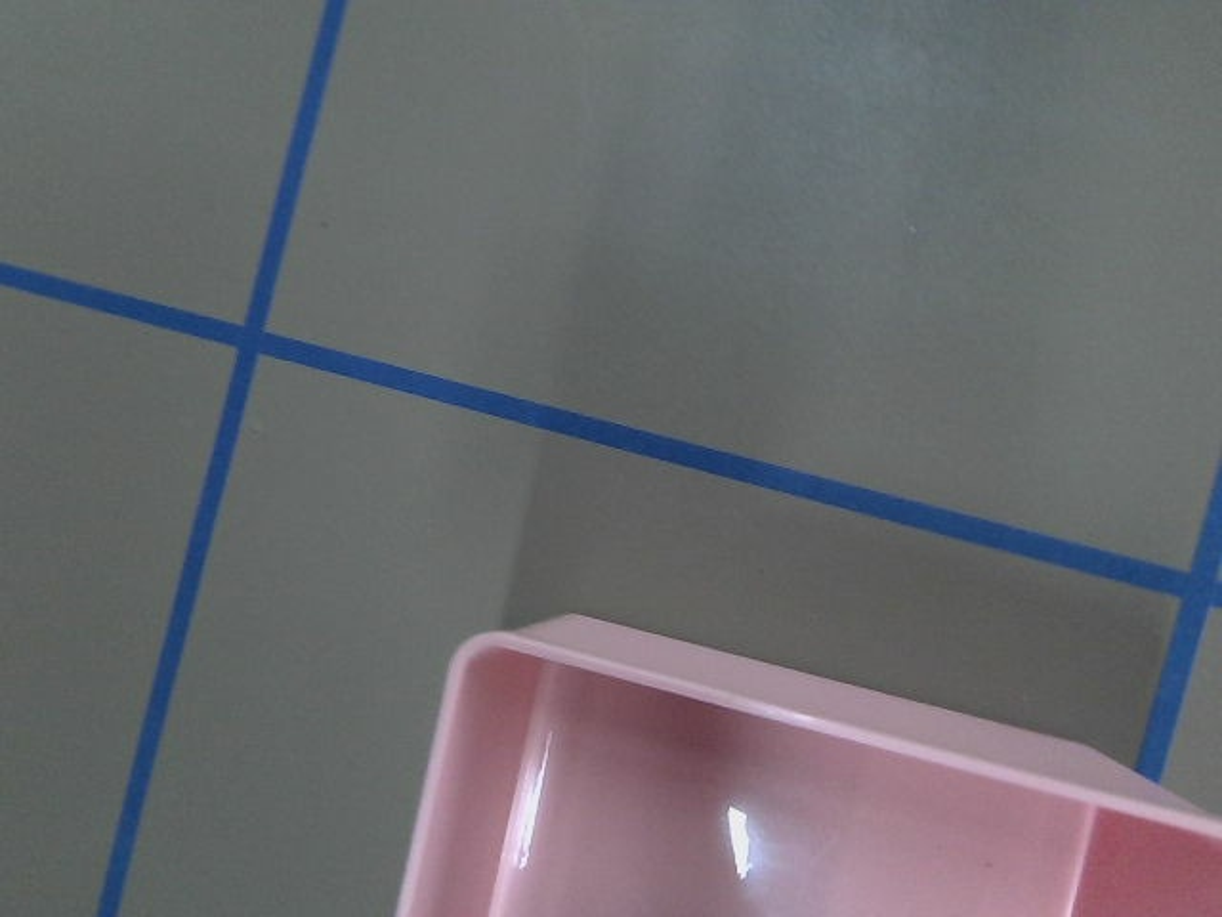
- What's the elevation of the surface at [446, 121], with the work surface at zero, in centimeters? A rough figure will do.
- 0cm
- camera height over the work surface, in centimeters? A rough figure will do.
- 37cm
